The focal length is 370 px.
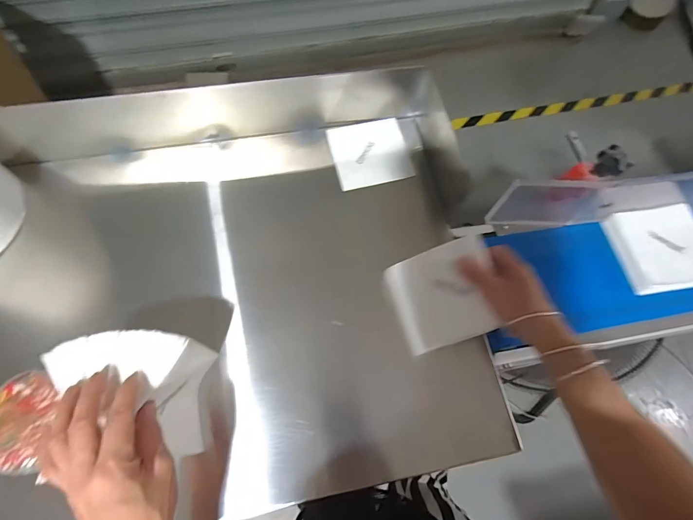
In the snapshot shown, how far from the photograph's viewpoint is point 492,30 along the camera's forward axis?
6.738 feet

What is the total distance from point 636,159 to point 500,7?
105.4 cm

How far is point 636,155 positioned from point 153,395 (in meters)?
2.004

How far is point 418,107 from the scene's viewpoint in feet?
1.975

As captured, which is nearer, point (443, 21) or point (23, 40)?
point (23, 40)

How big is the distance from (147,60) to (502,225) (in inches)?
74.32

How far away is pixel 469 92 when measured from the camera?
235.9 centimetres

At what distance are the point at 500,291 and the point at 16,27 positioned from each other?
6.434 ft

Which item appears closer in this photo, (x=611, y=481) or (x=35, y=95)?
(x=611, y=481)

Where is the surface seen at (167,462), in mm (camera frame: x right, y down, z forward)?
(-147, 166, 304)

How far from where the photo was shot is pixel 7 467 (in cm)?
31.8

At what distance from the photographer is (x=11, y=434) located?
331 mm

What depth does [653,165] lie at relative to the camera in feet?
5.234

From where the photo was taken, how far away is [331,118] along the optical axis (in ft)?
1.902

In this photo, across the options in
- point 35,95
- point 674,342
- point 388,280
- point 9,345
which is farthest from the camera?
point 674,342

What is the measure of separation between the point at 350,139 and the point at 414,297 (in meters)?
0.275

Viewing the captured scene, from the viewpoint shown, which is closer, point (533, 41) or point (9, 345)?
point (9, 345)

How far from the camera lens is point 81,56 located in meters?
1.593

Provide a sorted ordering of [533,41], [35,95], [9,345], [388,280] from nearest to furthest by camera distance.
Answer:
[388,280], [9,345], [35,95], [533,41]

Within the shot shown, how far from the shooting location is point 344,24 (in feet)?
6.970

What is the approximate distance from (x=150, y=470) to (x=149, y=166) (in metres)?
1.157

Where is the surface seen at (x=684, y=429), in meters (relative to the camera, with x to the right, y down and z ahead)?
(1.147, 0.576, 1.259)

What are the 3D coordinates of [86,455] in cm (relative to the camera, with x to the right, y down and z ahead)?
(-19.2, 14.4, 27.4)
